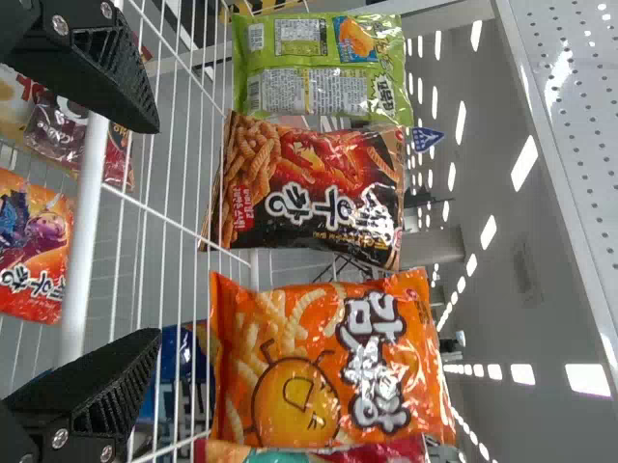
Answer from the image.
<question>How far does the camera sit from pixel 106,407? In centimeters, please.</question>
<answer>Maybe 9.8 centimeters.</answer>
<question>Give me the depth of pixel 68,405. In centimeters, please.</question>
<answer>Depth: 8.7 centimeters.</answer>
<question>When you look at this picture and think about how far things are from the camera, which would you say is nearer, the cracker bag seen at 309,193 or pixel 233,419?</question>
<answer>That would be pixel 233,419.</answer>
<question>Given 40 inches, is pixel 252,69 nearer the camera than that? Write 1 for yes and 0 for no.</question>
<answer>1</answer>
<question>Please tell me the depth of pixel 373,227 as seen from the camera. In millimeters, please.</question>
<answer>The camera is 406 millimeters from pixel 373,227.</answer>
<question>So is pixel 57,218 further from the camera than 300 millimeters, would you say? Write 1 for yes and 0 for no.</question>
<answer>1</answer>
